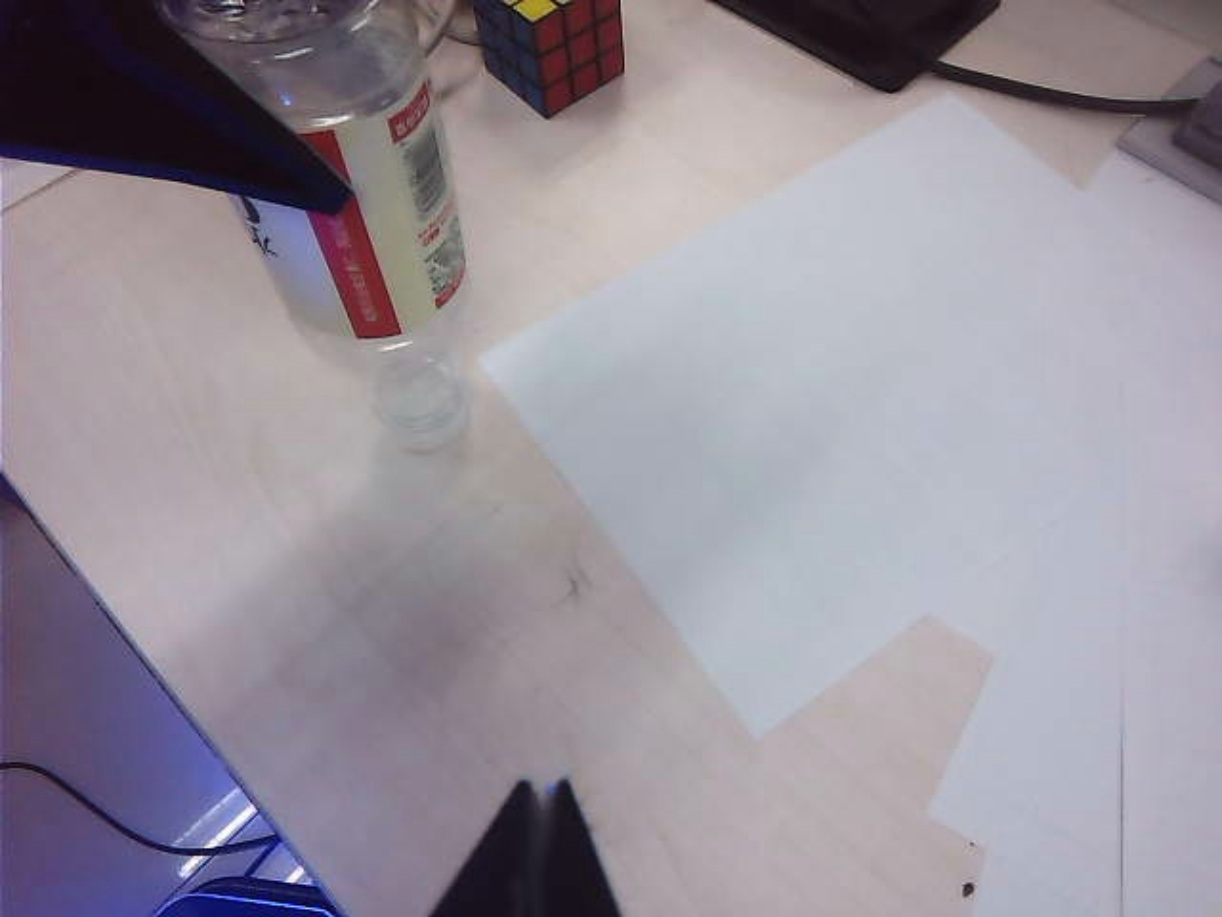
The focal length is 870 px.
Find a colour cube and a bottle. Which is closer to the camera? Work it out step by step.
Colour cube: at (554, 48), depth: about 45.0 cm
Bottle: at (367, 276), depth: about 25.4 cm
Depths: 25.4 < 45.0
Closer: bottle
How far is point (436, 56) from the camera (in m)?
0.510
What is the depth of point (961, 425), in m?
0.376
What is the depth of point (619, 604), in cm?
34.5
